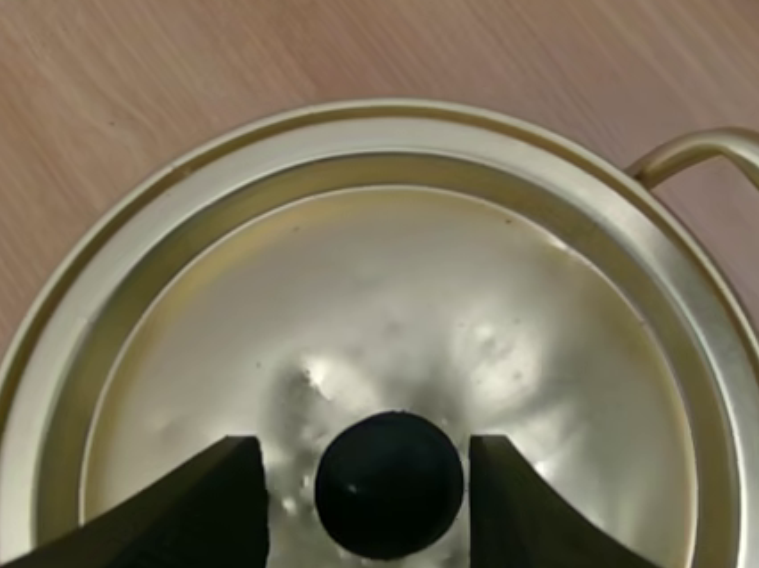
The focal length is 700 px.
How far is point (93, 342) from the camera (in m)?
0.15
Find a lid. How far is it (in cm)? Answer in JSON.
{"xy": [339, 264], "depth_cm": 16.2}
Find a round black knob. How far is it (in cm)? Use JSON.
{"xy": [389, 476], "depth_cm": 11.7}
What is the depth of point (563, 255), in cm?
16.3
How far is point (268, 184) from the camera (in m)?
0.16
